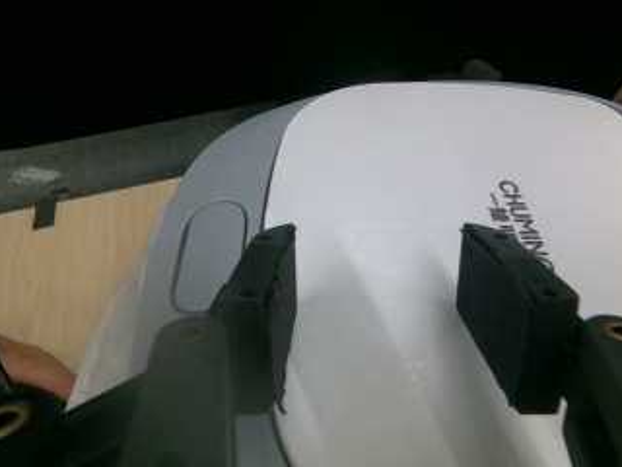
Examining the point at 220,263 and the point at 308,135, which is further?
the point at 308,135

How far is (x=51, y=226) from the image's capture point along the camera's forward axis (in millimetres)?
481

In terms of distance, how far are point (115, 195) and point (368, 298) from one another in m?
0.480

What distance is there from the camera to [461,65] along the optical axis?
1.664m

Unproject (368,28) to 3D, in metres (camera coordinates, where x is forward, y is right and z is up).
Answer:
(1.433, 0.199, 0.705)

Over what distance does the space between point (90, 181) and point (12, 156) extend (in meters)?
0.351

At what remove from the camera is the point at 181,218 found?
144 mm

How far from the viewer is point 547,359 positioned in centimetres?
6.6

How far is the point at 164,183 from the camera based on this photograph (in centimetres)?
51.9

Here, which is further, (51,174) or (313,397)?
(51,174)

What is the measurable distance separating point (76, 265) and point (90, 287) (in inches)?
1.32

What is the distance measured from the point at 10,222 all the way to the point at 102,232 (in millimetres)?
104

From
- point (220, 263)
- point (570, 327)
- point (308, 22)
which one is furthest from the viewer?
point (308, 22)

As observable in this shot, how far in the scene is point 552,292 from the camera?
2.56 inches

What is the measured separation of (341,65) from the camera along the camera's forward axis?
1.523m

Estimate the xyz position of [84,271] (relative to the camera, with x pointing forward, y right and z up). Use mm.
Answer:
(441, -227, -38)

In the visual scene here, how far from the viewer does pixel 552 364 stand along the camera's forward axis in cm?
6.7

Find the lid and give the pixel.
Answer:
(393, 207)
